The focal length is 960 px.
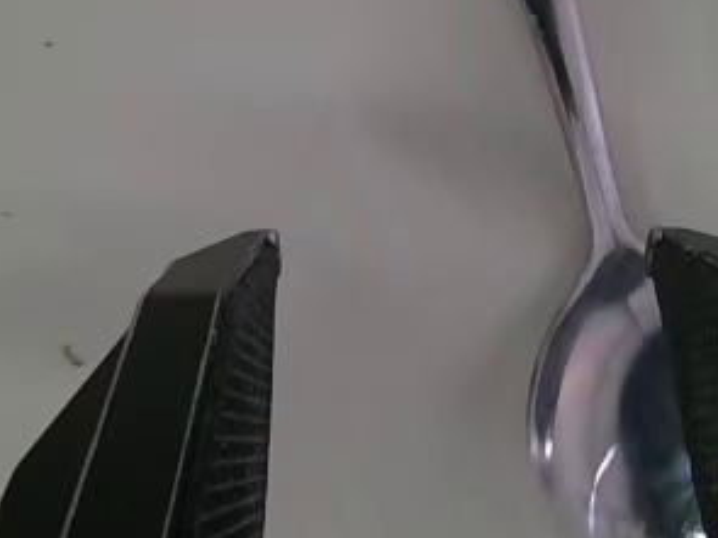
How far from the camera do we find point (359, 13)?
0.11 meters

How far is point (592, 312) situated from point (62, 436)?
76 millimetres

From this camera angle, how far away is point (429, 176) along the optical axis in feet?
0.39

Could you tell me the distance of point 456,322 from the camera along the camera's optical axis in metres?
0.12

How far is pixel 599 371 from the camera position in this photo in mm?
123

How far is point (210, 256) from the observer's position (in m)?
0.09

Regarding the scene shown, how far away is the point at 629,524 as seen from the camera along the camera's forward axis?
120mm

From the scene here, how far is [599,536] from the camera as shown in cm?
12.1

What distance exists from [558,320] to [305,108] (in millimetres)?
43

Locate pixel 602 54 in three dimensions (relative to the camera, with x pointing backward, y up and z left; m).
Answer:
(-0.115, 0.026, -0.029)

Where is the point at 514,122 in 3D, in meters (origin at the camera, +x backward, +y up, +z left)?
(-0.117, 0.018, -0.019)

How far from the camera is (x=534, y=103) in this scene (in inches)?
4.57

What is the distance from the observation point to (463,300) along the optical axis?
0.404 feet

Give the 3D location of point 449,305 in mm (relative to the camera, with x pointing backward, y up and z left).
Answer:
(-123, -4, -11)
